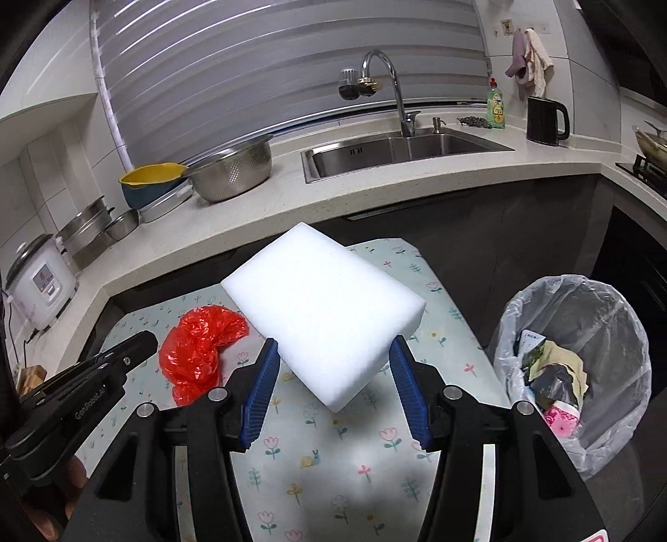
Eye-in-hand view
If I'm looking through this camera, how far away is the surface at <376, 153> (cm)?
Around 85 cm
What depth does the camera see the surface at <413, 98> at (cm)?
Around 84 cm
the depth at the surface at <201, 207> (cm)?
Around 63 cm
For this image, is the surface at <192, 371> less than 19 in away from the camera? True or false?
True
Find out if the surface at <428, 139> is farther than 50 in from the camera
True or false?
False
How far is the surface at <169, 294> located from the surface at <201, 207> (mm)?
Around 275 mm
